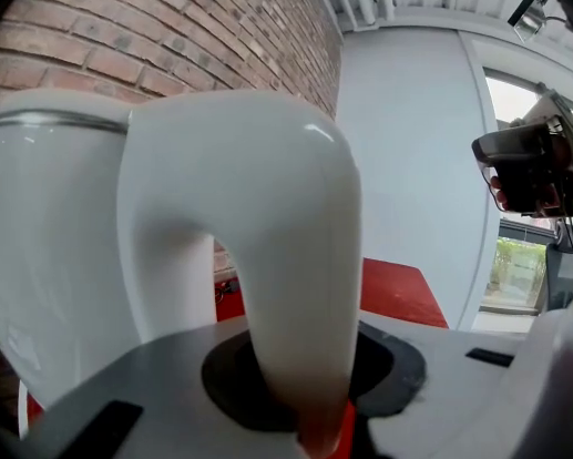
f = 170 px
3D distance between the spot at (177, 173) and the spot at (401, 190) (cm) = 113.9
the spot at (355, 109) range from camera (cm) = 97.7
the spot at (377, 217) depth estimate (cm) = 95.8
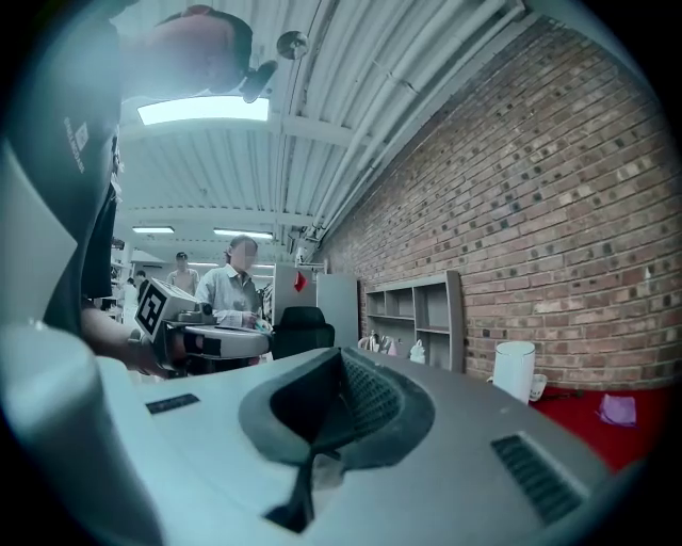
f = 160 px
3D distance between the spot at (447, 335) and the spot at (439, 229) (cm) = 67.8
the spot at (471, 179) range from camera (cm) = 70.0
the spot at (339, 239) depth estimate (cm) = 275.6
